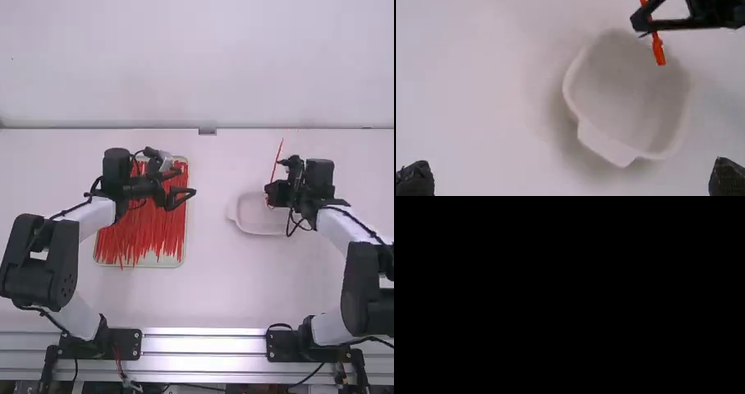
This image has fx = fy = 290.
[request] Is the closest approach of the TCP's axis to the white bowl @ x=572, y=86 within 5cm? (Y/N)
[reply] N.
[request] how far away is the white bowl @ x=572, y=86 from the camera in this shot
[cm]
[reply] 33.2
